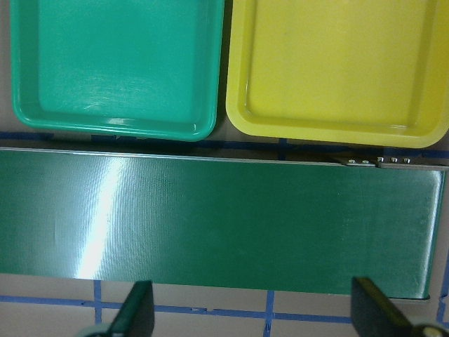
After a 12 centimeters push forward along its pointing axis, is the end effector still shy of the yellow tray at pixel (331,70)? Yes
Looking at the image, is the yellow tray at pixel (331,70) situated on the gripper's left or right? right
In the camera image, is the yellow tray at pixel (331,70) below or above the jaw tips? Above
